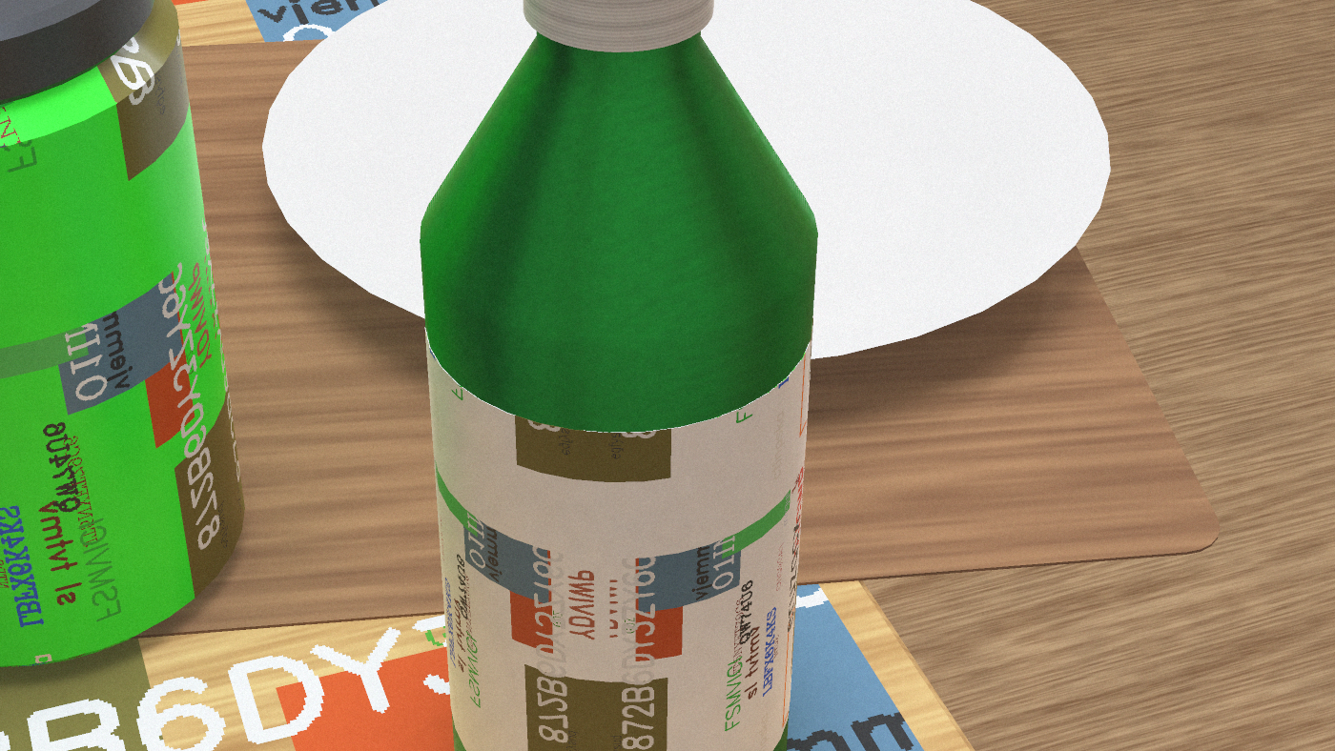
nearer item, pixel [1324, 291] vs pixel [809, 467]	pixel [809, 467]
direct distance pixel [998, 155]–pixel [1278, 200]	136.4 cm
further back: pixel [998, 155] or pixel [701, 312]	pixel [998, 155]
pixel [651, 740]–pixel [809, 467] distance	13.2 cm
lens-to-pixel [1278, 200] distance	189.0 cm
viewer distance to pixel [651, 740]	38.9 cm
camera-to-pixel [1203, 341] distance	171.6 cm
